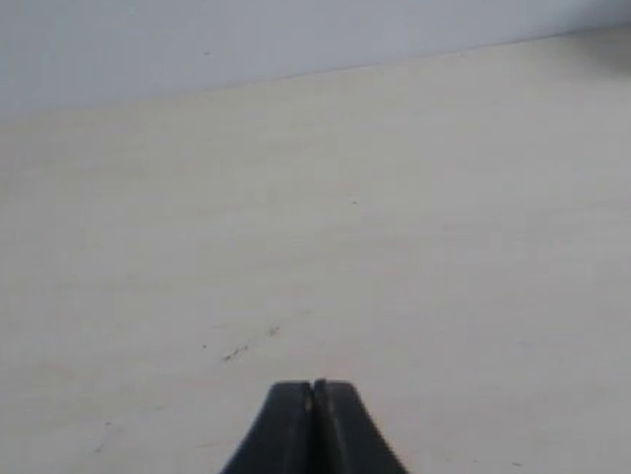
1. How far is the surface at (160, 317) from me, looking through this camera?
413 millimeters
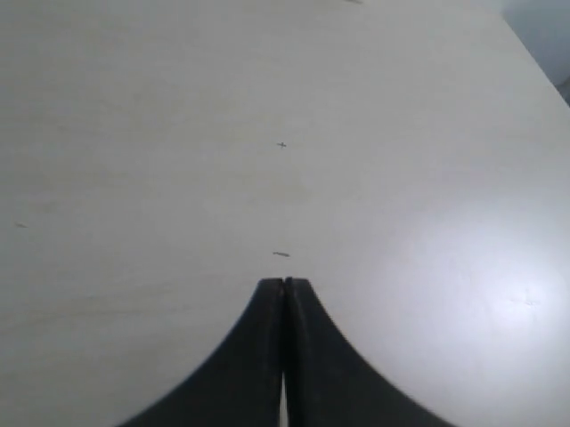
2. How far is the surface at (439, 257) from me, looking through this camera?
404 millimeters
